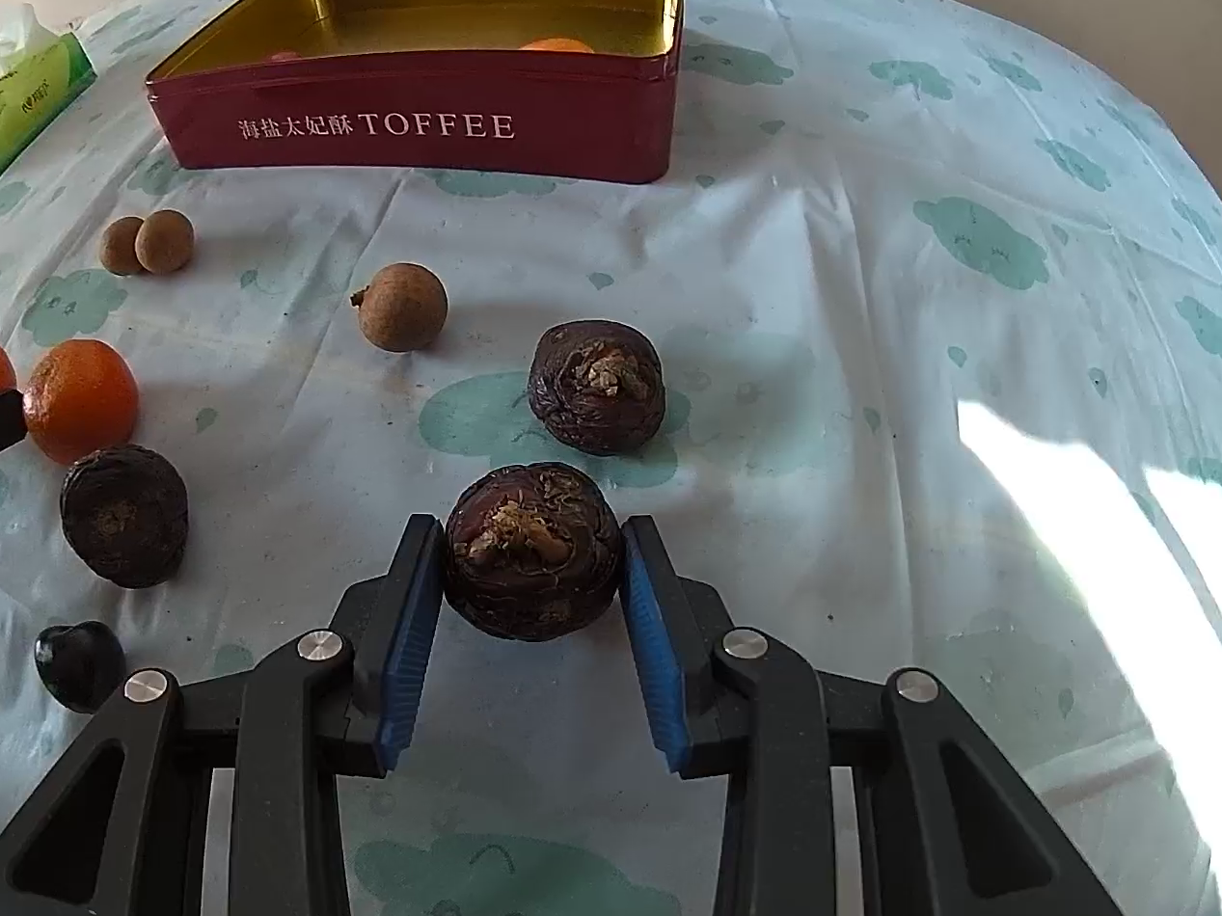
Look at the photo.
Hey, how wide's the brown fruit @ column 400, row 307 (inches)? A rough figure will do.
1 inch.
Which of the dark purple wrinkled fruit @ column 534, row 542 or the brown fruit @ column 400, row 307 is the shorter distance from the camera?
The dark purple wrinkled fruit.
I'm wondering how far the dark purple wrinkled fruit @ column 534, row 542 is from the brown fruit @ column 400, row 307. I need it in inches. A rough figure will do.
3 inches.
